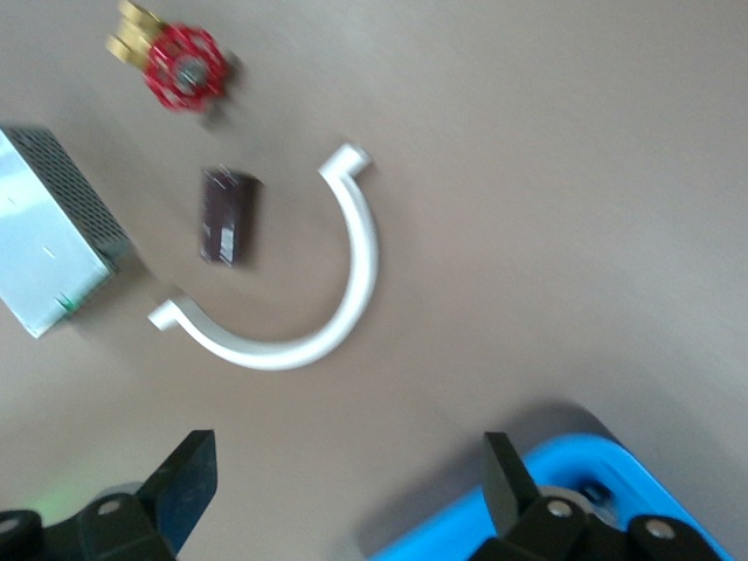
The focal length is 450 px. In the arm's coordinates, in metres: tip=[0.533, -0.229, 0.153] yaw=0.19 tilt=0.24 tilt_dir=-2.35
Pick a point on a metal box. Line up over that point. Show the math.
Metal box: at (63, 242)
Going straight down, the gripper lands at: (408, 324)
Gap right in the image ≈ -0.239 m
Gap up in the image ≈ 0.060 m
Image right, in the arm's axes = (cos(yaw), sin(yaw)) = (cos(0.19), sin(0.19)) = (0.982, 0.189)
Image up, in the arm's axes = (-sin(yaw), cos(yaw)) = (-0.189, 0.982)
Move = gap right × image right + gap up × image up = -0.239 × (0.982, 0.189) + 0.060 × (-0.189, 0.982) = (-0.246, 0.014) m
Goal = tip + move = (0.533, -0.229) + (-0.246, 0.014) = (0.287, -0.215) m
Distance to move = √((-0.246)² + 0.014²) = 0.246 m
Lined up to begin with (within 0.02 m)? 0.246 ≥ 0.02, so no
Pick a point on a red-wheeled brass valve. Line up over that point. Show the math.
Red-wheeled brass valve: at (182, 64)
Going straight down, the gripper lands at: (408, 324)
Gap right in the image ≈ -0.128 m
Gap up in the image ≈ 0.167 m
Image right, in the arm's axes = (cos(yaw), sin(yaw)) = (cos(0.19), sin(0.19)) = (0.982, 0.189)
Image up, in the arm's axes = (-sin(yaw), cos(yaw)) = (-0.189, 0.982)
Move = gap right × image right + gap up × image up = -0.128 × (0.982, 0.189) + 0.167 × (-0.189, 0.982) = (-0.157, 0.140) m
Goal = tip + move = (0.533, -0.229) + (-0.157, 0.140) = (0.376, -0.089) m
Distance to move = √((-0.157)² + 0.140²) = 0.210 m
Lined up to begin with (within 0.02 m)? 0.210 ≥ 0.02, so no
